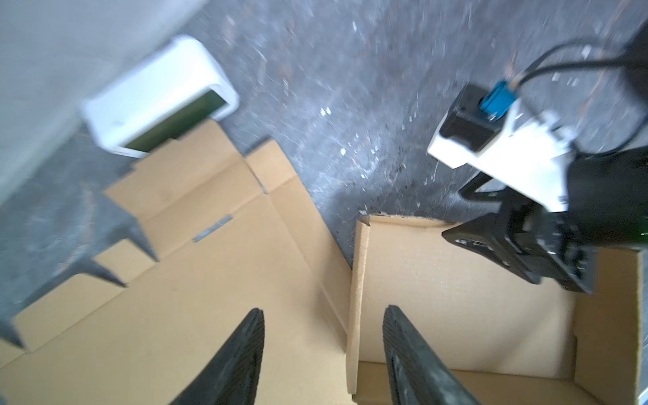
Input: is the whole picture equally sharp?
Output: no, the edges and corners look blurry while the middle is sharper.
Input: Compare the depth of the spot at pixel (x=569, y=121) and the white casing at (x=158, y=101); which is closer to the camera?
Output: white casing at (x=158, y=101)
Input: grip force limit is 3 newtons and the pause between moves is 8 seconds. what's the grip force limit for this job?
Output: the grip force limit is 3 newtons.
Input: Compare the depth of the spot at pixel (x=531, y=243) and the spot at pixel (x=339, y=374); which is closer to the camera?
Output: spot at pixel (x=531, y=243)
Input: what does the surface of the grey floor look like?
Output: mottled with pale specks and scuffs
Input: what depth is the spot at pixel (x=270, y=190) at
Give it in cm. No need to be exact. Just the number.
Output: 29
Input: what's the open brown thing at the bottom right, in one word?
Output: box
